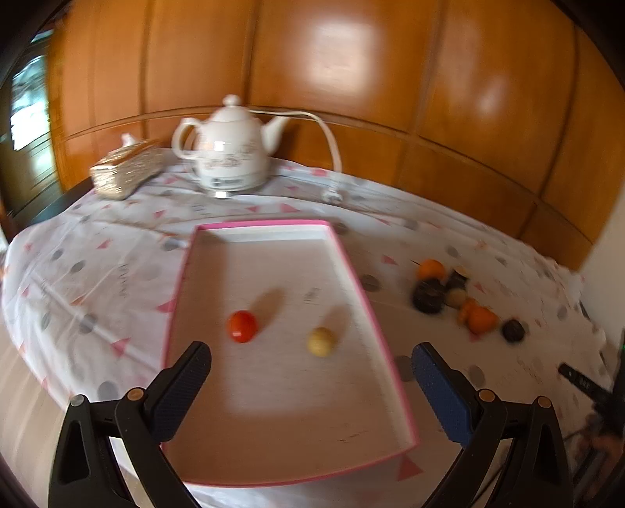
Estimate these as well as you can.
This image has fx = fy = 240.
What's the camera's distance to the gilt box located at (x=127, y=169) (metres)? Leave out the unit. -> 0.386
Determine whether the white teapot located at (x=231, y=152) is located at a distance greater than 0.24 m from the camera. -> Yes
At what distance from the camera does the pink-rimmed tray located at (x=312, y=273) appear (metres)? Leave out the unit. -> 0.294
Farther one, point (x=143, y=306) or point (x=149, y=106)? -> point (x=149, y=106)
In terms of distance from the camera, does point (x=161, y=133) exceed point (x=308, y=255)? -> Yes
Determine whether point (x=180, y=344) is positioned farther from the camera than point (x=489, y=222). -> No
